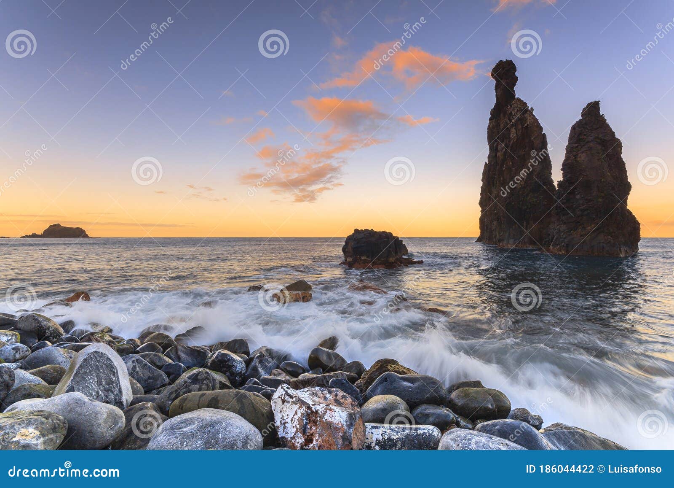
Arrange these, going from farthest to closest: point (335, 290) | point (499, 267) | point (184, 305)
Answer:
1. point (499, 267)
2. point (335, 290)
3. point (184, 305)

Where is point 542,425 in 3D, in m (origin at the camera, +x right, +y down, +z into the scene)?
(3.71, 3.28, 5.46)

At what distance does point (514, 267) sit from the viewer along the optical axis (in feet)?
105

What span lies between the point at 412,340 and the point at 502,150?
228 ft

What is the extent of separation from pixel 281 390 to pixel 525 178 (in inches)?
2754

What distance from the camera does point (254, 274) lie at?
2658 centimetres

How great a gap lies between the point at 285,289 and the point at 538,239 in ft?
198

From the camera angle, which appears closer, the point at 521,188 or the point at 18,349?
the point at 18,349

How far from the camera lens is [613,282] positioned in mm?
22016

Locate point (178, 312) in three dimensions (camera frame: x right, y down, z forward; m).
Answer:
(-6.82, 2.95, 12.99)

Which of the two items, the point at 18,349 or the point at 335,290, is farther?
the point at 335,290

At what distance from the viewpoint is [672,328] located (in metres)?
11.4

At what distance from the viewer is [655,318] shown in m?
12.7

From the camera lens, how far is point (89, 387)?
13.0 feet

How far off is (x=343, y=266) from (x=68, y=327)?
25144mm

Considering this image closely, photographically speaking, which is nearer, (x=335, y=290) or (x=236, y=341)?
(x=236, y=341)

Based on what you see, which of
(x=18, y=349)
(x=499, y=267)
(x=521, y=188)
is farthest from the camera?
(x=521, y=188)

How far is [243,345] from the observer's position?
326 inches

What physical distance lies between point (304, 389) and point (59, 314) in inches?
548

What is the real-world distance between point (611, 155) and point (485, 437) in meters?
61.6

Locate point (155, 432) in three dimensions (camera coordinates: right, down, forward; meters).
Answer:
(-1.89, 1.96, 3.14)

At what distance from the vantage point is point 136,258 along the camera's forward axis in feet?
136

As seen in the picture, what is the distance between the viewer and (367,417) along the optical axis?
4293 mm
